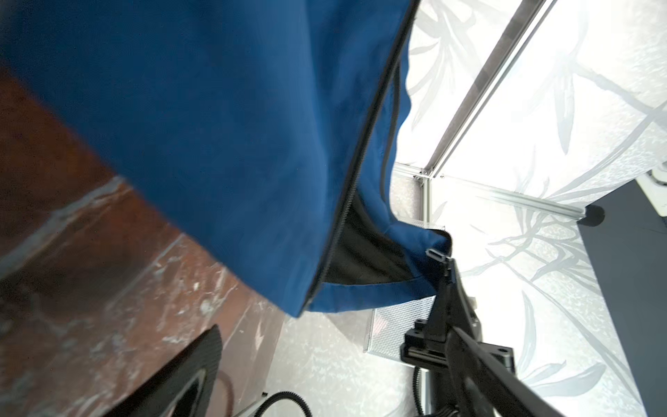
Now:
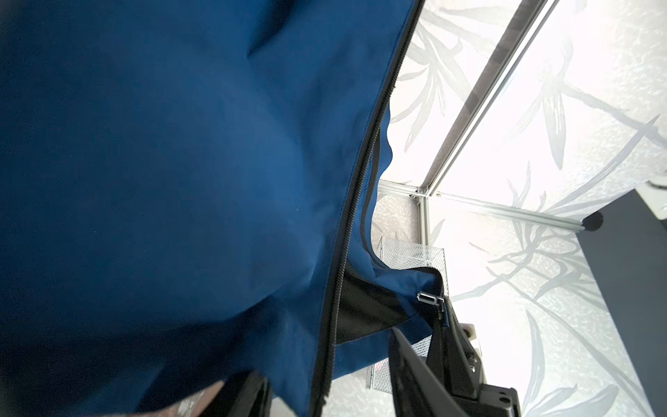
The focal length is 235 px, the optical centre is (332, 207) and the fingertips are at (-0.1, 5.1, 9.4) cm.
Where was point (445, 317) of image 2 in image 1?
[451, 274]
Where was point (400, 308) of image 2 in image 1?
[407, 268]
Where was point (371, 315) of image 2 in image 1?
[379, 268]
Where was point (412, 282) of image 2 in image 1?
[423, 240]
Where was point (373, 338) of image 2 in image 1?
[379, 287]
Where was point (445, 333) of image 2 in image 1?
[450, 290]
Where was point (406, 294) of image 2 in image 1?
[415, 251]
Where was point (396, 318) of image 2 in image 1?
[402, 275]
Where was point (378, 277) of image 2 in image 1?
[391, 226]
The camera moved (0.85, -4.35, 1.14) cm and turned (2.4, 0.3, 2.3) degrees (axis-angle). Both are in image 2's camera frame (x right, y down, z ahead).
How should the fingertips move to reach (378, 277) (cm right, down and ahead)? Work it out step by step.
In image 1: (391, 226)
Lens distortion: small
Without the rotation = (391, 226) rotated by (-2.4, -0.3, -2.3) degrees = (391, 234)
Shift in y = 234 − 277 = -43 px
Pixels from centre = 234 − 207 = 27 px
Depth = (focal length × move down − pixels from centre × move ahead) ÷ shift = (235 × (-4.35) − 27 × 1.14) ÷ (-43) = (-1022.25 − 30.78) ÷ (-43) = -1053.03 ÷ (-43) = 24.5 cm
Right of the camera ≈ 4.8 cm
Down from the camera ≈ 6.8 cm
Offset = (right, down, depth) − fingertips = (4.8, 6.8, 24.5) − (-0.1, 5.1, 9.4) = (4.9, 1.7, 15.1) cm
Would closing now pinch that exact spot? no
